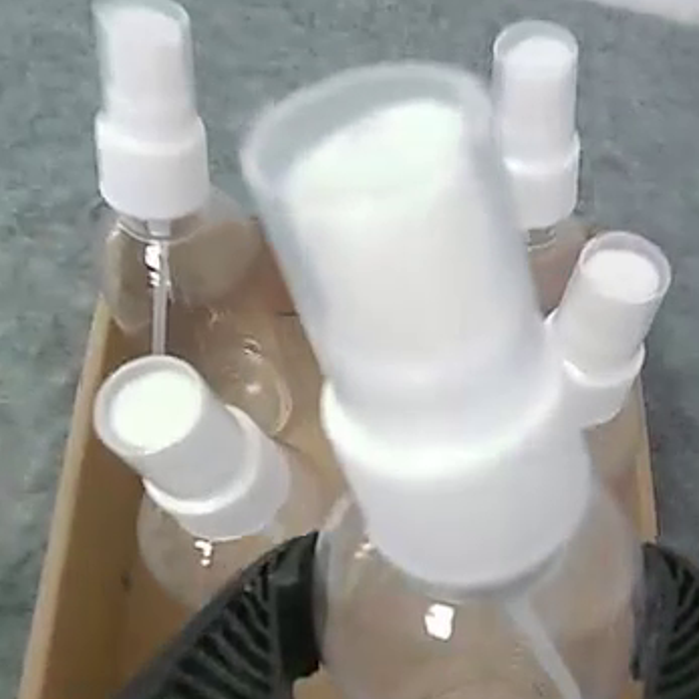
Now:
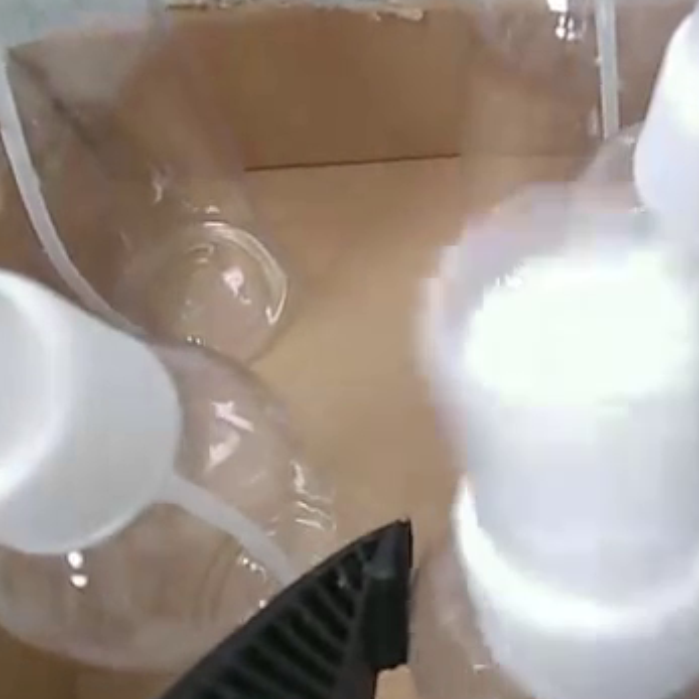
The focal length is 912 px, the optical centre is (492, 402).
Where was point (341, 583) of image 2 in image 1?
on the gripper
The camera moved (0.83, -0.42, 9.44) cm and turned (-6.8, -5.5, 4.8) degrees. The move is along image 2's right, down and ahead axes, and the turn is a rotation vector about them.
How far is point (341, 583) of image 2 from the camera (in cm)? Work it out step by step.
Match in image 1: it moves with the camera, so can't triangulate
Estimated depth ≈ 11.9 cm
